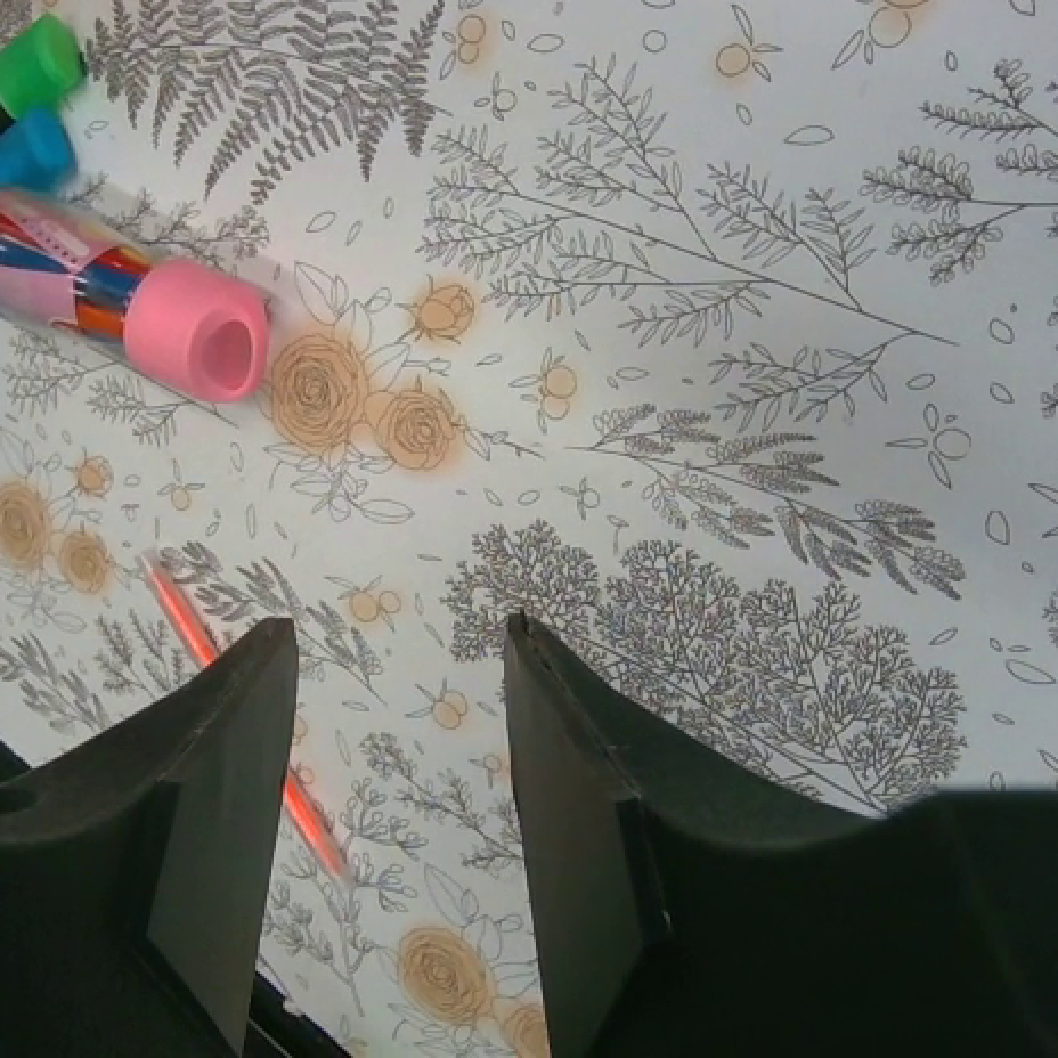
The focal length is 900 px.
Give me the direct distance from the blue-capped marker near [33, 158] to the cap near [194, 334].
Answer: About 4.7in.
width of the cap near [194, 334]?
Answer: Something like 1.8in.
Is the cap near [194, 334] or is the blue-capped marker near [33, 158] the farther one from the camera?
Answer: That would be the blue-capped marker.
